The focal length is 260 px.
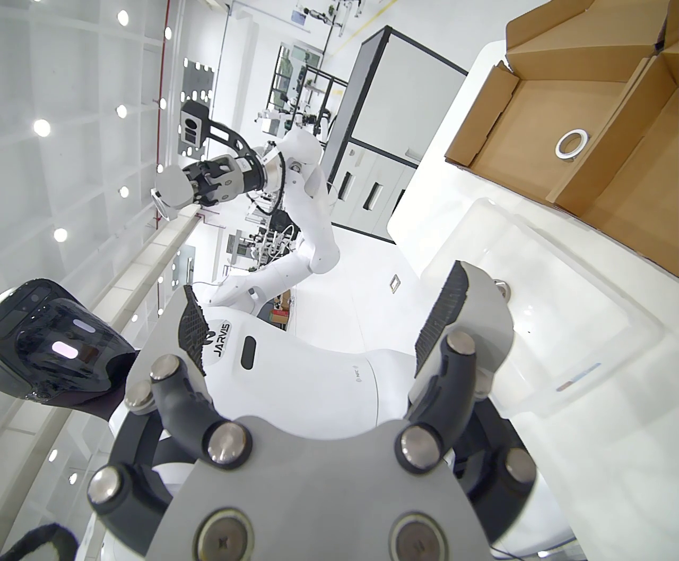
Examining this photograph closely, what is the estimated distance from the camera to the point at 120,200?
4.558m

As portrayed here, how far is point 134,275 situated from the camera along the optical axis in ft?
15.487

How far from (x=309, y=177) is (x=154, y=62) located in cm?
598.2

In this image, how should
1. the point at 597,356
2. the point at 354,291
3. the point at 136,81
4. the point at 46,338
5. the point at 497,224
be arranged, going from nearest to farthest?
the point at 597,356 → the point at 46,338 → the point at 497,224 → the point at 354,291 → the point at 136,81

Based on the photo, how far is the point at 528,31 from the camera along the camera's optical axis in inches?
18.08

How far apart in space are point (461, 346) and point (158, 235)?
21.269ft

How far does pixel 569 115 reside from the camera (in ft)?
1.291

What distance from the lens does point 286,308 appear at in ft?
19.229

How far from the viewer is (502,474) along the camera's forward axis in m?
0.058

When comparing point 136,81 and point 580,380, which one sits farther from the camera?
point 136,81

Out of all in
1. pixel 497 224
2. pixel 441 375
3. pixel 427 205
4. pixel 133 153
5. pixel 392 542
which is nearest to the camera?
pixel 392 542

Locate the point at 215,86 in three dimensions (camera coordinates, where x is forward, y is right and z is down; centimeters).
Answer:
(468.3, -208.7, -351.2)

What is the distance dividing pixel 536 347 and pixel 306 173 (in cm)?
48.1

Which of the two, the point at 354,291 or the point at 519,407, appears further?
the point at 354,291

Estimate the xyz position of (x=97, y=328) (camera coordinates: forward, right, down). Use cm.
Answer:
(43.4, -39.7, 9.7)

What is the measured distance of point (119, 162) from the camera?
4.264 meters

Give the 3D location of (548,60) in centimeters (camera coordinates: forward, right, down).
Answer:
(40.3, 40.1, -37.9)

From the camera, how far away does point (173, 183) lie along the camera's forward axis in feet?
1.145

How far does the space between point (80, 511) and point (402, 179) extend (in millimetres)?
6846

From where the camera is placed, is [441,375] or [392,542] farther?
[441,375]

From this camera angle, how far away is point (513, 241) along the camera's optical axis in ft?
1.494

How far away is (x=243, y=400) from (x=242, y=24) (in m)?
6.018

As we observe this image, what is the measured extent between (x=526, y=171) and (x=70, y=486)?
21.644 ft
